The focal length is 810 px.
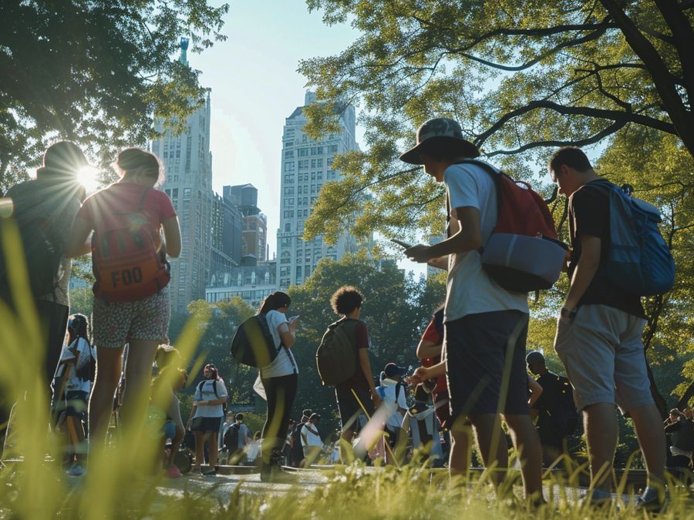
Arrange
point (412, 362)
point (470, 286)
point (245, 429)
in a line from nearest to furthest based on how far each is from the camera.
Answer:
point (470, 286) < point (245, 429) < point (412, 362)

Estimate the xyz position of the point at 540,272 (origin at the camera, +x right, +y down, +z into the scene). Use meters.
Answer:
(0.79, 0.05, 3.38)

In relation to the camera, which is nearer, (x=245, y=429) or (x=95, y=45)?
(x=95, y=45)

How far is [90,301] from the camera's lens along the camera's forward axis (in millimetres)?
65037

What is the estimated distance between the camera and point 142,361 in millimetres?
4251

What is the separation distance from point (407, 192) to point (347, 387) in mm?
7096

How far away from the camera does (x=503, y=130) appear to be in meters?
13.8

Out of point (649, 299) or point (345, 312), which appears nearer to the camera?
point (345, 312)

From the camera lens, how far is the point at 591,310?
3.92m

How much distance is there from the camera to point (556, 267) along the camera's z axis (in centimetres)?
346

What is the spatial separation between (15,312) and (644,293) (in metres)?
3.08

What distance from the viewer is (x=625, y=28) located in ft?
29.7

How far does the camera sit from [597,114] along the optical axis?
35.1 ft

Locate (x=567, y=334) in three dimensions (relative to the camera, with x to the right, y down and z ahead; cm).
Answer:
(107, 36, 400)

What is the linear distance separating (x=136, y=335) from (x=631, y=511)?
2685mm

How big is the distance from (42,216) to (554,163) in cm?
269

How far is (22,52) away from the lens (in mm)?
10738

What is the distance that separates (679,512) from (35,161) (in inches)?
581

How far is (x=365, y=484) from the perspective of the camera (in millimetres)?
2486

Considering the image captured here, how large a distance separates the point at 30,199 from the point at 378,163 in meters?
9.54

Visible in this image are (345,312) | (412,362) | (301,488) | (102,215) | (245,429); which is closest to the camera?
(301,488)

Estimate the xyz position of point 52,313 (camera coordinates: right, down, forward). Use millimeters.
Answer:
(-1518, 278, 4117)
